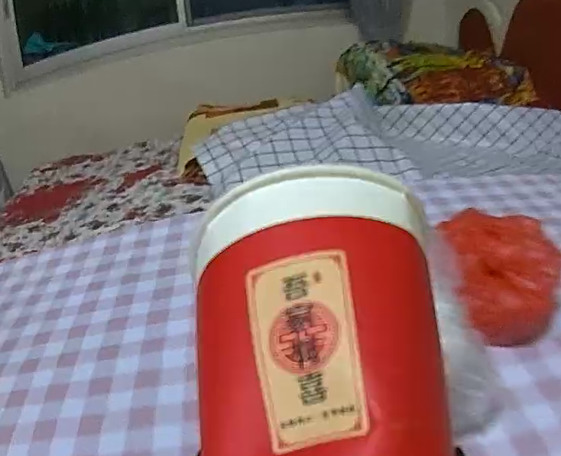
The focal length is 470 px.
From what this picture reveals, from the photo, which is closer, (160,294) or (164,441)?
(164,441)

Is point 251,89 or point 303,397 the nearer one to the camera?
point 303,397

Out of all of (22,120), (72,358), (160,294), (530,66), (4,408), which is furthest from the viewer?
(22,120)

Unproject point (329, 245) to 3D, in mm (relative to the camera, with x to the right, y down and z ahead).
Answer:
(10, 4, 95)

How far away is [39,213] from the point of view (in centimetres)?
130.7

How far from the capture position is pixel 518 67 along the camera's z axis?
55.94 inches

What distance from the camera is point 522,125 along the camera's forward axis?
4.195 ft

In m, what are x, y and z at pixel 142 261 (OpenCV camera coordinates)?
(-0.109, 0.023, 0.358)

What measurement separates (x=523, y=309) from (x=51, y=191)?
5.209 feet

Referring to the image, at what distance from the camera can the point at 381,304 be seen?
0.089 meters

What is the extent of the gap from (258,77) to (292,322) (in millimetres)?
2140

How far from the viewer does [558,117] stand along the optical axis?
124.3 centimetres

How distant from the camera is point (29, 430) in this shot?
207 millimetres

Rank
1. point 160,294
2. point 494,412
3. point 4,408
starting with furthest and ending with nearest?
point 160,294, point 4,408, point 494,412

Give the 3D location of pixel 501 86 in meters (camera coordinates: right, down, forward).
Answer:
(0.711, -0.508, 1.394)

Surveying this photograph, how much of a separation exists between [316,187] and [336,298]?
2.8cm

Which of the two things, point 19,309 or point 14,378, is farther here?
point 19,309

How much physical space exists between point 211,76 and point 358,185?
2100 millimetres

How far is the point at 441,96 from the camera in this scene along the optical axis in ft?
4.601

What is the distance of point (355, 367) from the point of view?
81 mm

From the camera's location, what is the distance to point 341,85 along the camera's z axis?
1.789m

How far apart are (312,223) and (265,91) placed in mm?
2130

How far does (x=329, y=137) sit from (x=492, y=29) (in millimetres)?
1061
